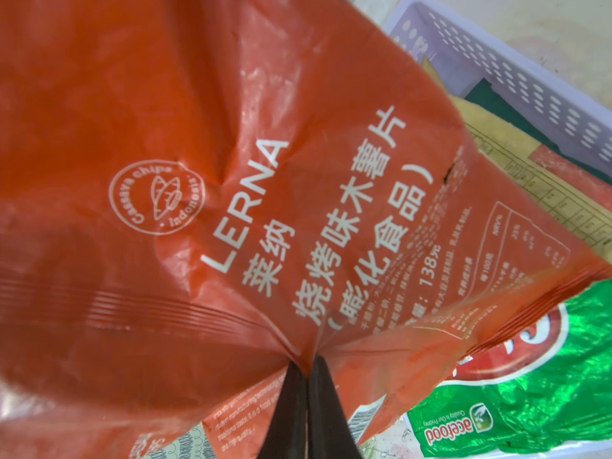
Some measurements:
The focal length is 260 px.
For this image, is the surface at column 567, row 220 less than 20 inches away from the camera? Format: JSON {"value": true}
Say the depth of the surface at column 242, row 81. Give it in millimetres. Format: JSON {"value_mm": 78}
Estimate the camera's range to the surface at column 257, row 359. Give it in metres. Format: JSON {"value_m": 0.096}
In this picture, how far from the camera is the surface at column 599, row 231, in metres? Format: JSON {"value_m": 0.172}
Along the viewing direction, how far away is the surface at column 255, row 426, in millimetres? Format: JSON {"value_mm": 104}
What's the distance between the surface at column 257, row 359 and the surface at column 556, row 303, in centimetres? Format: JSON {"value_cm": 16.7}
